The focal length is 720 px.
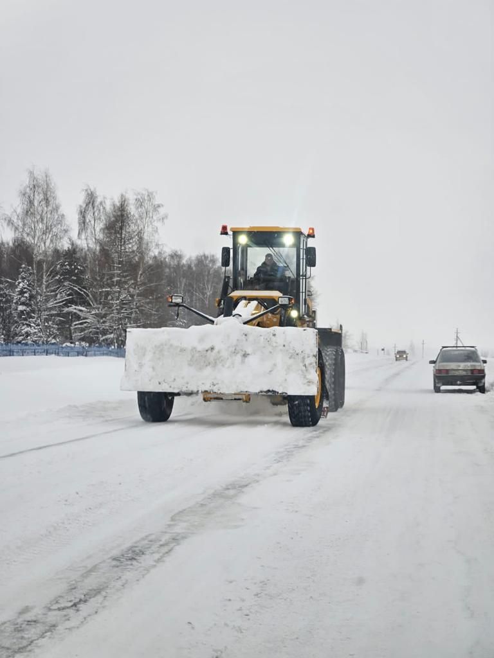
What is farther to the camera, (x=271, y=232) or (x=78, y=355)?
(x=78, y=355)

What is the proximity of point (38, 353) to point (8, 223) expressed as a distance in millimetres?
10495

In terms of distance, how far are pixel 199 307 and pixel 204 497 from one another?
174 ft

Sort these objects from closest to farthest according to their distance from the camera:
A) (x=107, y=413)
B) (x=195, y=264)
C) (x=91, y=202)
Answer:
(x=107, y=413) → (x=91, y=202) → (x=195, y=264)

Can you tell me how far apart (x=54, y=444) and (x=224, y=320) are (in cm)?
341

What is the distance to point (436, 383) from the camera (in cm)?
1934

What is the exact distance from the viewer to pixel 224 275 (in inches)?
480

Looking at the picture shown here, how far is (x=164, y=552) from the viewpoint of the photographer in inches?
147

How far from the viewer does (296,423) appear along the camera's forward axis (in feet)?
31.3

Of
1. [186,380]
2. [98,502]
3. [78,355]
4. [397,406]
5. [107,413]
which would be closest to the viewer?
[98,502]

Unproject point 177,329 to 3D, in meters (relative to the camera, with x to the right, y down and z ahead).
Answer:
(-0.93, 0.01, 9.66)

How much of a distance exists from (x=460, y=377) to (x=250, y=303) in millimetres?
10034

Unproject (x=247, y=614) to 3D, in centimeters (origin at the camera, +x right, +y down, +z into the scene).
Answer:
(0, 116, 293)

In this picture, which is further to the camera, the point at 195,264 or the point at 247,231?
the point at 195,264

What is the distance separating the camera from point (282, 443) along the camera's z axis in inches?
312

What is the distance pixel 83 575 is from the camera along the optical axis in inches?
133

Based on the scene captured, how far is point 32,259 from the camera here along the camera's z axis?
45.7 meters

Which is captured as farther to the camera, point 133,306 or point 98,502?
point 133,306

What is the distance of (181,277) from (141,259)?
70.4 feet

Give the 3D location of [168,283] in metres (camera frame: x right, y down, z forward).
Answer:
(-6.47, -3.78, 59.28)

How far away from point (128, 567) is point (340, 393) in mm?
9537

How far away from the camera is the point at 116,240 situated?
4369 centimetres

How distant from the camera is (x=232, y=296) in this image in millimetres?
11391
